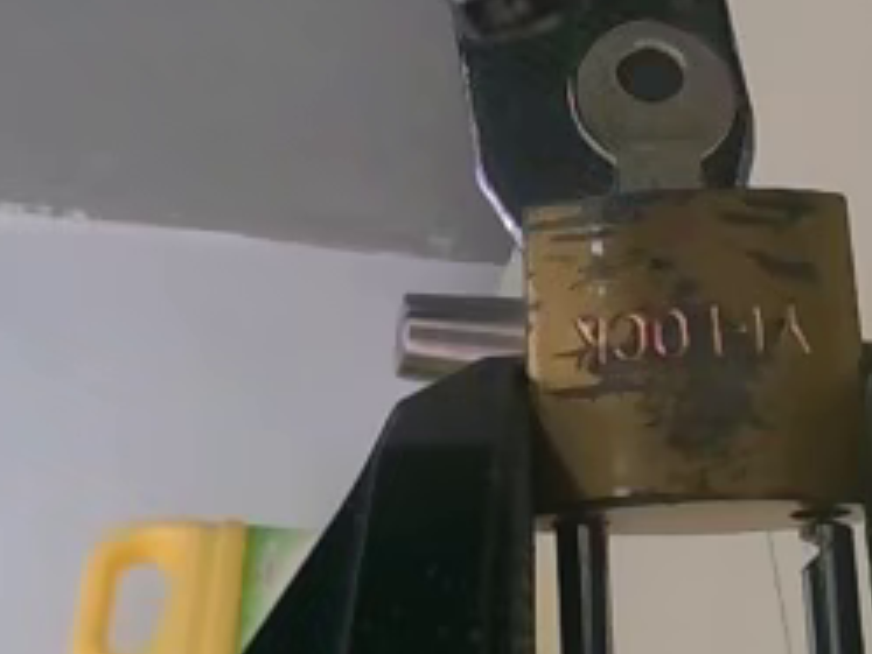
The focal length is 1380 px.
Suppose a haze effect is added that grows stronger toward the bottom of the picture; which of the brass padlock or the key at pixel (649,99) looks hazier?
the brass padlock
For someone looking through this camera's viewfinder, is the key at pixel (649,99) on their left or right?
right
